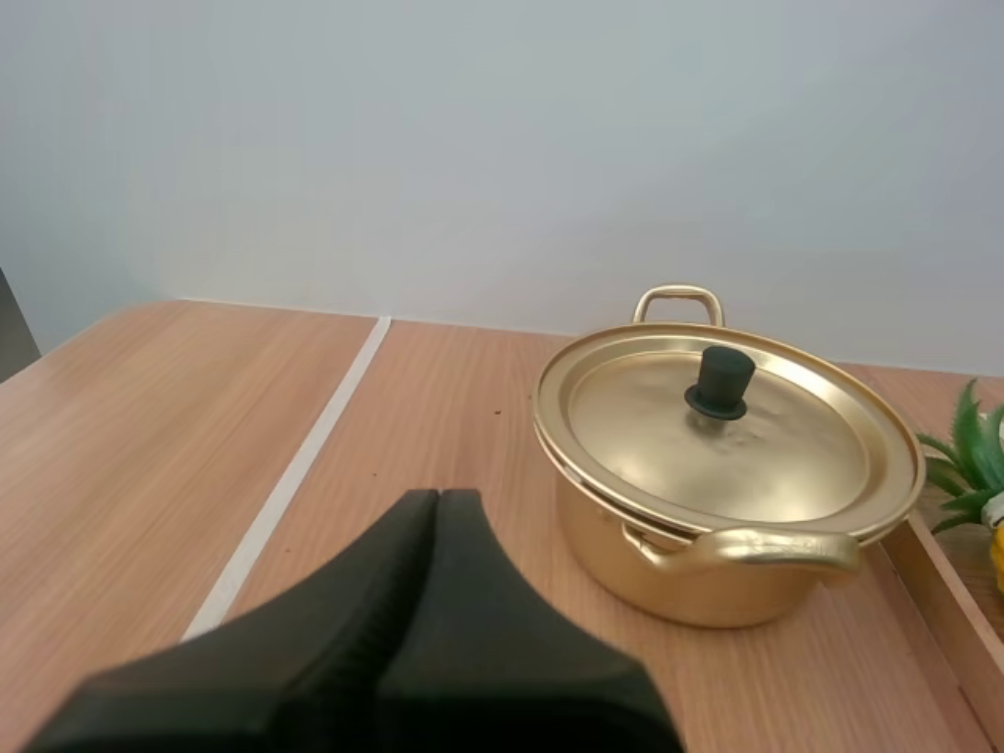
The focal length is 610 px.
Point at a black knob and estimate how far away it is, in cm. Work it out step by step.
Location: (722, 380)
Opposite edges: (709, 416), (738, 351)
Apparent size = sqrt((738 - 709)^2 + (416 - 351)^2) = 71 px
True size ≈ 3.2 cm
Depth = focal length * true size / apparent size = 610 * 3.2 / 71 = 27.5 cm
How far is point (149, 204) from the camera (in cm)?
47.0
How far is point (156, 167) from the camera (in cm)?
45.3
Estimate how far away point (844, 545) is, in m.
0.189
